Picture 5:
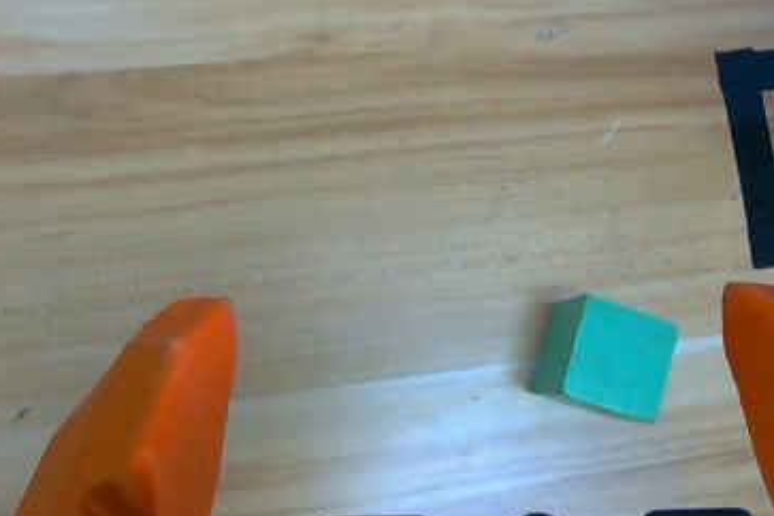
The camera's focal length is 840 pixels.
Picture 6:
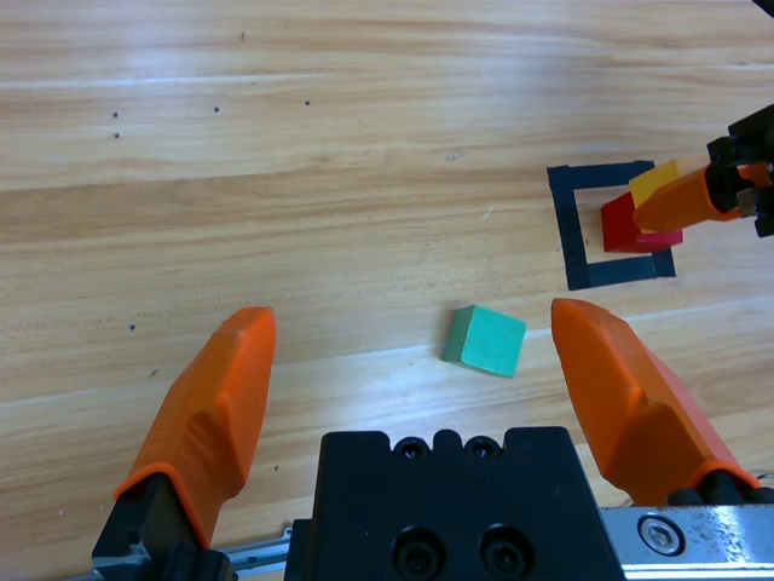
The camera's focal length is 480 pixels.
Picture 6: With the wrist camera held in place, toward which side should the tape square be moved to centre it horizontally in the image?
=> left
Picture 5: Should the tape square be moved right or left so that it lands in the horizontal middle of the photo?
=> left
